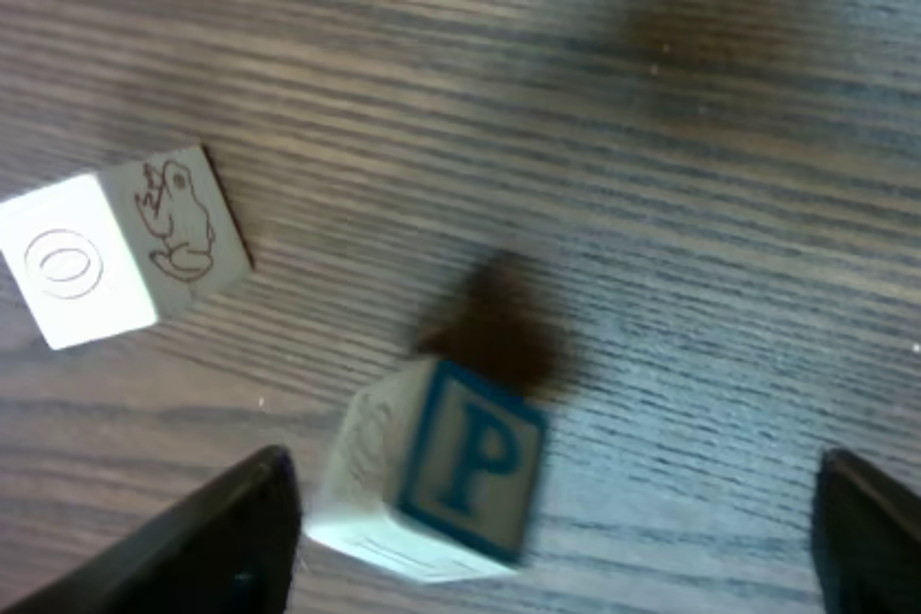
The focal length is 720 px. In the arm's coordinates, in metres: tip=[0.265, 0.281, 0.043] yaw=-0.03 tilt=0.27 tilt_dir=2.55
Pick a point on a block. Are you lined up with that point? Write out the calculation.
Block: at (121, 247)
Going straight down, the gripper lands at: (610, 332)
Error right in the image ~ -0.087 m
Error up in the image ~ 0.019 m
Image right, in the arm's axes = (cos(yaw), sin(yaw)) = (cos(-0.03), sin(-0.03)) = (1.000, -0.030)
Image up, in the arm's axes = (-sin(yaw), cos(yaw)) = (0.030, 1.000)
Move = error right * image right + error up * image up = -0.087 * (1.000, -0.030) + 0.019 * (0.030, 1.000) = (-0.086, 0.022) m
Goal = tip + move = (0.265, 0.281) + (-0.086, 0.022) = (0.179, 0.303) m
Length of the move = sqrt((-0.086)**2 + 0.022**2) = 0.089 m
Lined up (within 0.02 m)? 0.089 >= 0.02, so no
